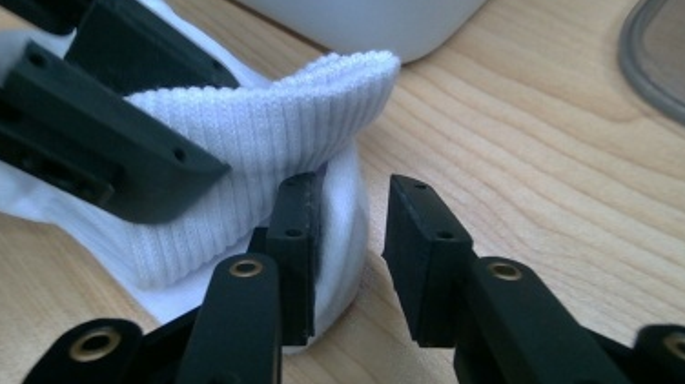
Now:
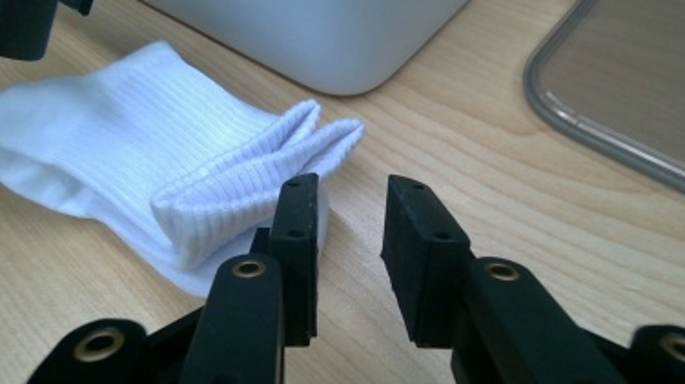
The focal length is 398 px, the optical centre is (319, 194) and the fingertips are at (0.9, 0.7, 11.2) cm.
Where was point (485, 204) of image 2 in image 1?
[577, 215]
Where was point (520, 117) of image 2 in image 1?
[616, 98]
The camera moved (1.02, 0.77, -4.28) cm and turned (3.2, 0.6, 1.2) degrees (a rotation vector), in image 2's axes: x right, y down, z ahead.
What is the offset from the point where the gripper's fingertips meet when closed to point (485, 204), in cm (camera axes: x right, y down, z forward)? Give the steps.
In image 1: (577, 215)
Lens distortion: small
Without the rotation = (577, 215) rotated by (-3.2, -0.6, -1.2) degrees = (573, 232)
Shift in x = 573 − 485 = 88 px
Pixels from centre = 573 − 319 = 254 px
Depth = (focal length × move right − pixels from centre × move ahead) / shift = (398 × 1.02 − 254 × (-4.28)) / 88 = (405.96 − (-1087.12)) / 88 = 1493.08 / 88 = 17.0 cm
Right of the camera = (x − centre x) × depth / focal length = (485 − 319) × 17.0 / 398 = 7.1 cm
Down from the camera = (y − centre y) × depth / focal length = (204 − 194) × 17.0 / 398 = 0.4 cm
Offset = (right, down, depth) − fingertips = (7.1, 0.4, 17.0) − (0.9, 0.7, 11.2) = (6.2, -0.3, 5.8) cm
Would closing now pinch that exact spot? no
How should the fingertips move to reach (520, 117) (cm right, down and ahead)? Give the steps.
In image 1: (616, 98)
Lens distortion: small
Without the rotation = (616, 98) rotated by (-3.2, -0.6, -1.2) degrees = (604, 116)
Shift in x = 604 − 520 = 84 px
Pixels from centre = 604 − 319 = 285 px
Depth = (focal length × move right − pixels from centre × move ahead) / shift = (398 × 1.02 − 285 × (-4.28)) / 84 = (405.96 − (-1219.8)) / 84 = 1625.76 / 84 = 19.4 cm
Right of the camera = (x − centre x) × depth / focal length = (520 − 319) × 19.4 / 398 = 9.8 cm
Down from the camera = (y − centre y) × depth / focal length = (117 − 194) × 19.4 / 398 = -3.8 cm
Offset = (right, down, depth) − fingertips = (9.8, -3.8, 19.4) − (0.9, 0.7, 11.2) = (8.9, -4.5, 8.2) cm
Would closing now pinch that exact spot? no
